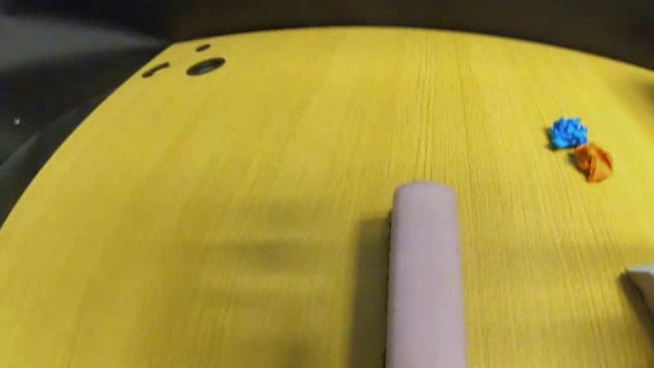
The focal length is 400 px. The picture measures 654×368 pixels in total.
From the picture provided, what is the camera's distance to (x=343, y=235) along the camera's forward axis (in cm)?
26.0

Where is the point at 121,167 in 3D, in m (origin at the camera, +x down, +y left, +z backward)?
(-0.030, 0.211, -0.360)

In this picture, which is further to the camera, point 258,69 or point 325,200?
point 258,69

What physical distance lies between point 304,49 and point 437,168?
1.017 feet

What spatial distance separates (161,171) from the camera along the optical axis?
1.123 feet

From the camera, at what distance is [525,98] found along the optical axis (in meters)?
0.378

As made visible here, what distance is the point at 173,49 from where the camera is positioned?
1.951ft

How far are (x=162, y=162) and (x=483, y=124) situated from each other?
0.305m

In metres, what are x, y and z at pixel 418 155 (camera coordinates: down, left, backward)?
(-0.028, -0.074, -0.316)

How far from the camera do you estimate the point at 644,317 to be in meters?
0.176

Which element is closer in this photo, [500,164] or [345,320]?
[345,320]

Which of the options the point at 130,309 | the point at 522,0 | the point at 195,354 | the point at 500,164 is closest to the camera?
the point at 195,354

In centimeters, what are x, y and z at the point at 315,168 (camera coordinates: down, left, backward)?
(-1.4, 1.0, -31.4)

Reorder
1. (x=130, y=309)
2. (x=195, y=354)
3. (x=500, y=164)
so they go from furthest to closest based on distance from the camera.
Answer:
(x=500, y=164) > (x=130, y=309) > (x=195, y=354)

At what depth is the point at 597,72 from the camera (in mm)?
439

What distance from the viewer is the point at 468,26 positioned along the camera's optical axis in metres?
0.508

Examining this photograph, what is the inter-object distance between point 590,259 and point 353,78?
323 mm

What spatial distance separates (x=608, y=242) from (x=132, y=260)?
359mm

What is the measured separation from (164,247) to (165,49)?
1.621 ft

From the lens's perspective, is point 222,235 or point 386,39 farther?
point 386,39

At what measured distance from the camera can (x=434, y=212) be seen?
0.196 m

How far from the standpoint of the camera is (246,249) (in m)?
0.261

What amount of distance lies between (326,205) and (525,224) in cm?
14.5
